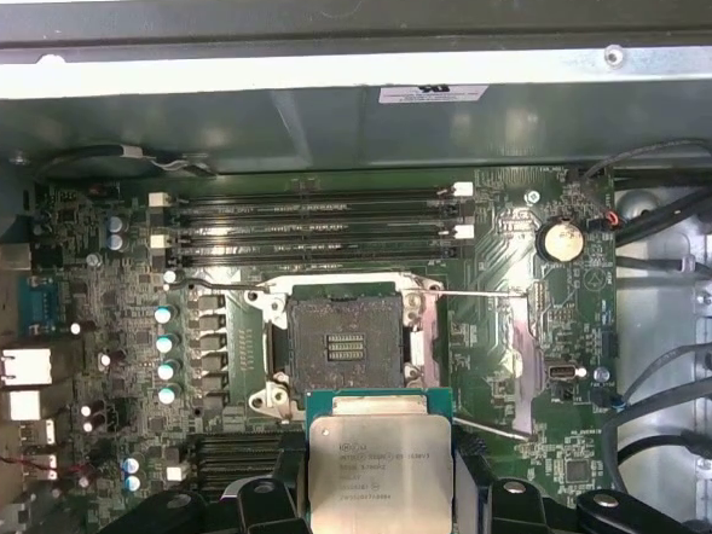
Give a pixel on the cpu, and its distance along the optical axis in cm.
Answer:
(378, 468), 13.7 cm

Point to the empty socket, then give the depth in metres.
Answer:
[346, 341], 0.248 metres

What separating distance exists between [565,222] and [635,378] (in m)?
0.103

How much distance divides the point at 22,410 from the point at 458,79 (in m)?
0.241

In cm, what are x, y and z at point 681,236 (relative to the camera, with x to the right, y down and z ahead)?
(18.5, -1.7, 27.1)

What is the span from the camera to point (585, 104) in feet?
0.496

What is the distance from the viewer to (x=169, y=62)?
0.319 feet

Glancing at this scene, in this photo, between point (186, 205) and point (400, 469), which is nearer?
point (400, 469)

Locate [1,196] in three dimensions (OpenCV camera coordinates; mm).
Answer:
(-144, -29, 191)

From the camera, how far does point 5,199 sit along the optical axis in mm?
193

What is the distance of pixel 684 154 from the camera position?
9.42 inches

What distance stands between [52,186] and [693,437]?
373 millimetres

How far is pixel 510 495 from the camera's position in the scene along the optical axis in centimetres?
10.3

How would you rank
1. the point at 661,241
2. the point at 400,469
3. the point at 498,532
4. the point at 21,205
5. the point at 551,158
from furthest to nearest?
the point at 661,241 → the point at 551,158 → the point at 21,205 → the point at 400,469 → the point at 498,532

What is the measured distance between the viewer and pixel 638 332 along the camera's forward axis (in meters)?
0.269

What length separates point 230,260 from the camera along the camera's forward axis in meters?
0.248

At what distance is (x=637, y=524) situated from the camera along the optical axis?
0.094 meters

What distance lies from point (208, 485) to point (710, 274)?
292 millimetres

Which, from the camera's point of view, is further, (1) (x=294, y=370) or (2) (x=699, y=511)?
(2) (x=699, y=511)
